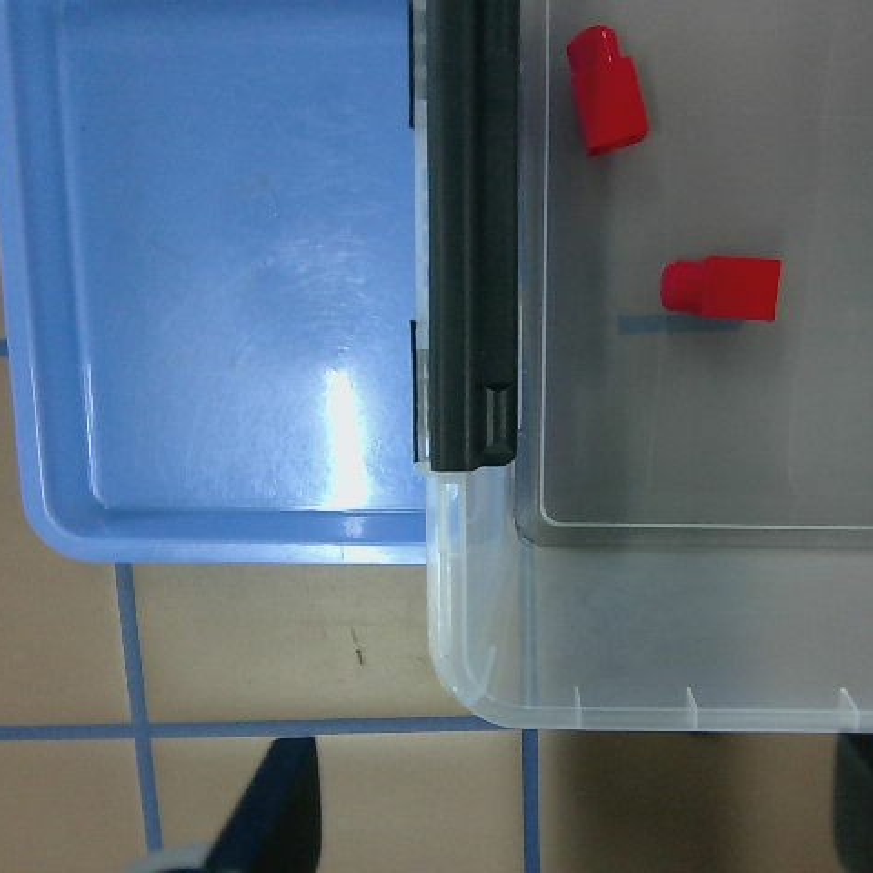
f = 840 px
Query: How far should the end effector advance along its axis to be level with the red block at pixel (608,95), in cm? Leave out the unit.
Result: 27.9
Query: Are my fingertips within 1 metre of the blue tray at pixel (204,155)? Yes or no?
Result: Yes
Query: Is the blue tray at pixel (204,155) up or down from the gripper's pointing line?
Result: up
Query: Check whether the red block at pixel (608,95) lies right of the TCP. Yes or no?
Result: Yes
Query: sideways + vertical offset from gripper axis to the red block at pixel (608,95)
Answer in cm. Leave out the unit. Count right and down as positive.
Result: [3.2, -20.0]
